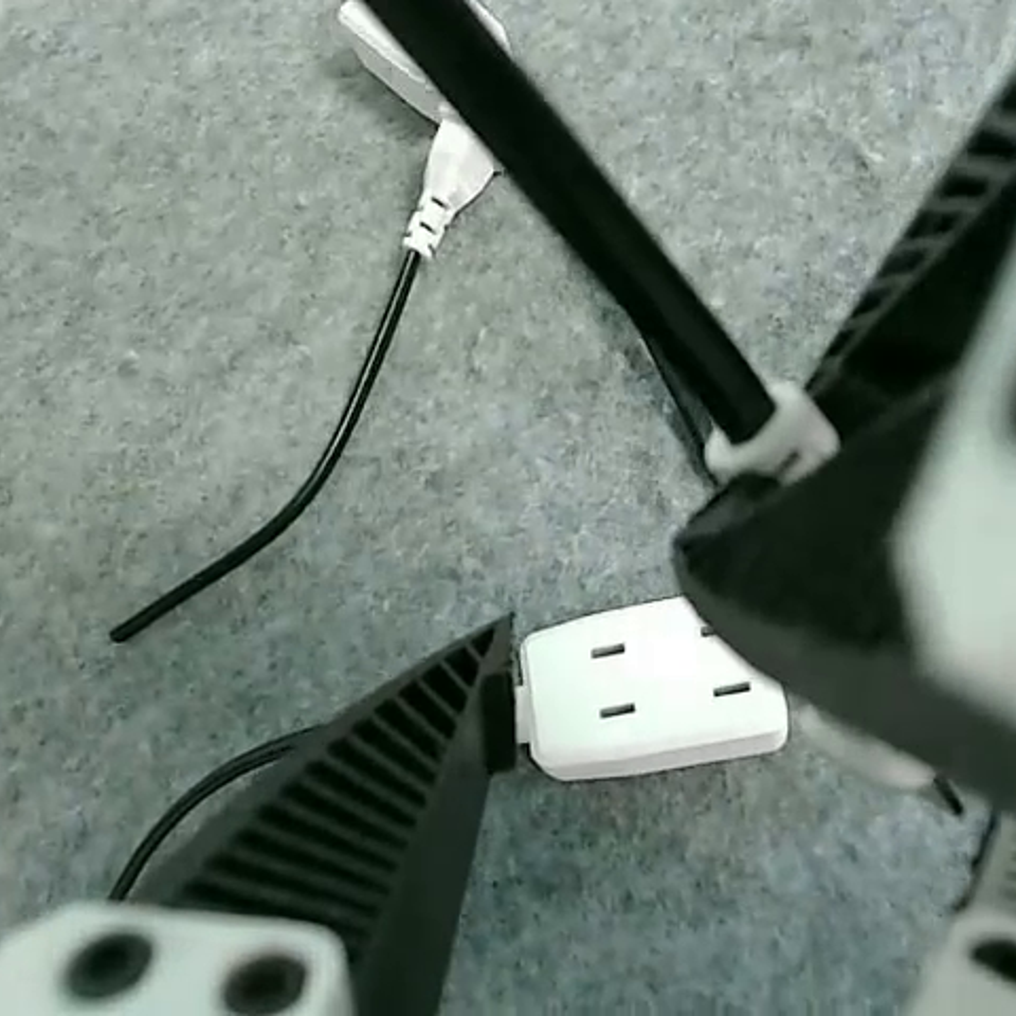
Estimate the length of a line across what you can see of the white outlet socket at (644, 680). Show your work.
Physical span ≈ 3.2 cm
Edge pixels: (632, 606), (660, 771)
Span in pixels = √((660 - 632)² + (771 - 606)²) = 167 px
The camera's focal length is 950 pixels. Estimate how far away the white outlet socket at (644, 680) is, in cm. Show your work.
Distance = focal length · physical span / span in pixels = 950 · 3.2 / 167 = 18.2 cm
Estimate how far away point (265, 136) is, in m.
0.291
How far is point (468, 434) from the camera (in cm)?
23.4
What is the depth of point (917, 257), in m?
0.079
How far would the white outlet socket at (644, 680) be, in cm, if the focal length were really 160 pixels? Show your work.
Distance = focal length · physical span / span in pixels = 160 · 3.2 / 167 = 3.1 cm
